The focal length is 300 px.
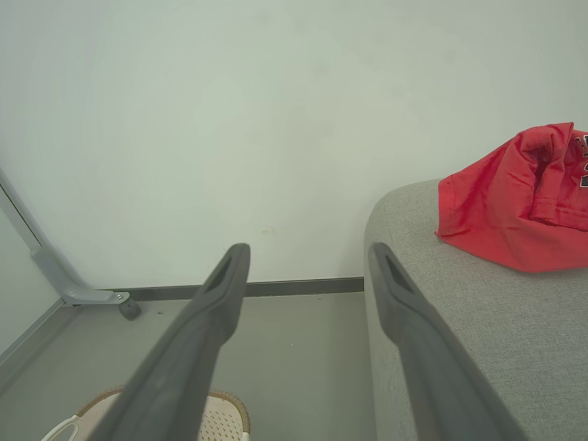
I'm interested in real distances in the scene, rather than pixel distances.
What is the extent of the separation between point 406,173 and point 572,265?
38.6 centimetres

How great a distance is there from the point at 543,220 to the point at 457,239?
93mm

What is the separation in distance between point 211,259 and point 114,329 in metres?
0.338

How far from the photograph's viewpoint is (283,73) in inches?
21.99

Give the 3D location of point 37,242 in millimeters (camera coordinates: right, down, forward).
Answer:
(-688, 59, 836)

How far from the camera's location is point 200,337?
0.244 feet

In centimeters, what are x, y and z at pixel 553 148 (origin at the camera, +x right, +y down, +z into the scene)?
(23.4, -6.6, 25.0)

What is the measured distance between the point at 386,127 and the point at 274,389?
0.569 metres

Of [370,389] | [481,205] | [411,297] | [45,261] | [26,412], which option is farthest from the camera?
[45,261]

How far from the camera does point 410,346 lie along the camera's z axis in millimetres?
71

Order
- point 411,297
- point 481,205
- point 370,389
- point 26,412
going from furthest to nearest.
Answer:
point 26,412
point 370,389
point 481,205
point 411,297

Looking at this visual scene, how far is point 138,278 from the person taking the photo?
88.2 centimetres

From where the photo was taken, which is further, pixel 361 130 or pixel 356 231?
pixel 356 231

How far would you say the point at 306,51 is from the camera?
21.04 inches

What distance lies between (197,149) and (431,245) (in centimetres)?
50.9

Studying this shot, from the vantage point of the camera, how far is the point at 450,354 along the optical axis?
62 mm

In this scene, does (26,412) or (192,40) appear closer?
(192,40)

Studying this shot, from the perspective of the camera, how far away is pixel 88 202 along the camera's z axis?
77.3 cm

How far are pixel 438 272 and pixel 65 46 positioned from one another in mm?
755

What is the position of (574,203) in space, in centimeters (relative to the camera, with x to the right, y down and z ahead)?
(27.9, -1.8, 26.8)

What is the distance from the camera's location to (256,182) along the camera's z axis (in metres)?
0.676

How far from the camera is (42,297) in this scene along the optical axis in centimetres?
83.1
